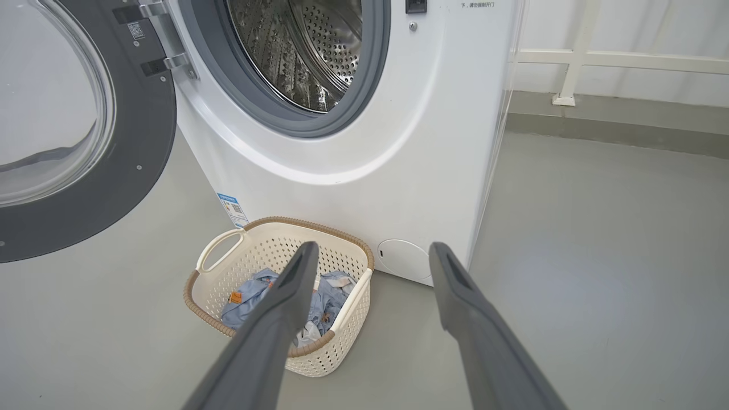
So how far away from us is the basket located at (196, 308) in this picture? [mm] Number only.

396

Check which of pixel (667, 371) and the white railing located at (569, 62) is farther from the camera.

white railing located at (569, 62)

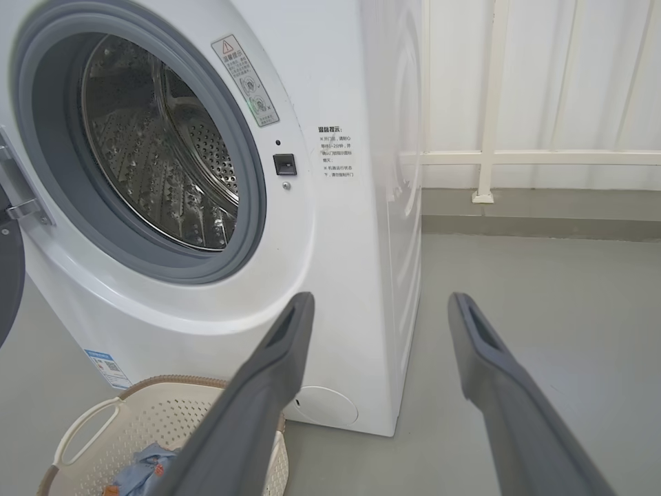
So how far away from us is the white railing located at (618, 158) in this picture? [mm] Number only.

884

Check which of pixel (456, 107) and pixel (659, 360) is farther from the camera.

pixel (456, 107)

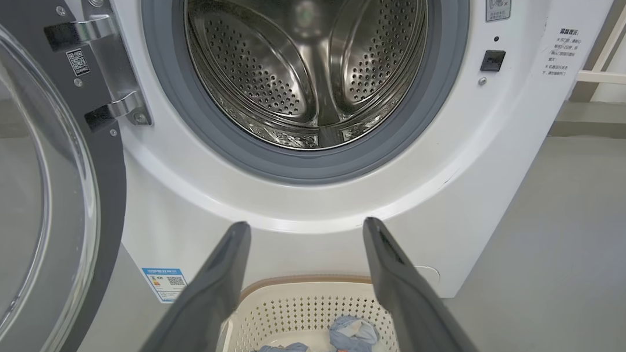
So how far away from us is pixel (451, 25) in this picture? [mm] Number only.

277

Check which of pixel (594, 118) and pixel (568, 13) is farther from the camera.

pixel (594, 118)

